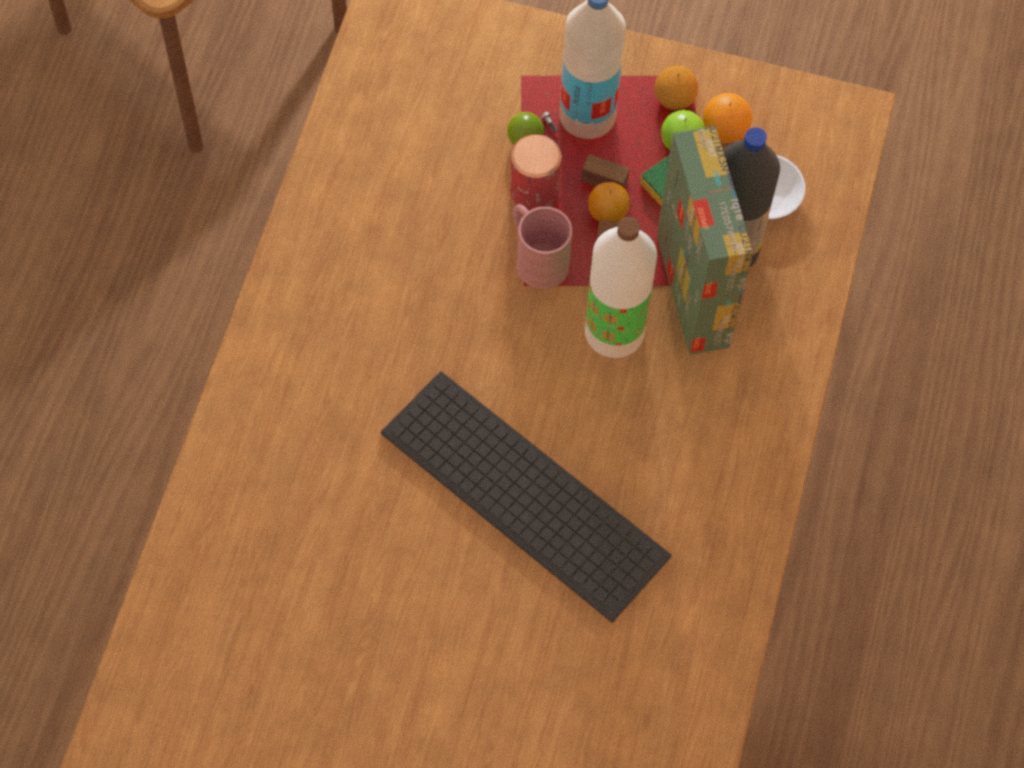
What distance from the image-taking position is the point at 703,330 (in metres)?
3.008

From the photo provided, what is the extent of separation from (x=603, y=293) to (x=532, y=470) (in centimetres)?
27.5

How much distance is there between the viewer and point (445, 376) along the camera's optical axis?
3.040 meters

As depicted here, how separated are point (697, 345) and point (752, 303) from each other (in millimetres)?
127

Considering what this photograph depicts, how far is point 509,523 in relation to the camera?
9.645 feet

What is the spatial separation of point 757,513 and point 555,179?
58.2cm

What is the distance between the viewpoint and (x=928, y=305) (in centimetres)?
383.3

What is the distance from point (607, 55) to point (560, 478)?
0.619 meters

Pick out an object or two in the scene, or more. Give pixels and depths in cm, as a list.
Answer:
- keyboard (526, 496): 295.8 cm
- can (535, 172): 307.7 cm

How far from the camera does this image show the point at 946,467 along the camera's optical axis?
3694 millimetres

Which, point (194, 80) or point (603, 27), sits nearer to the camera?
point (603, 27)

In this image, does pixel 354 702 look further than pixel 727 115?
No

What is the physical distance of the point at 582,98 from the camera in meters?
3.136

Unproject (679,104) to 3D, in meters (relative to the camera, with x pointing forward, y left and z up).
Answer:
(3.221, -0.258, 0.430)

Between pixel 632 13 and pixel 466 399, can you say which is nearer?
pixel 466 399

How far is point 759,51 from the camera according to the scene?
13.348 ft

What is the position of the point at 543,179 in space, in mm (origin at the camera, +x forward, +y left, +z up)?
(3086, -46, 302)

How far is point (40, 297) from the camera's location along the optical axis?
12.498ft
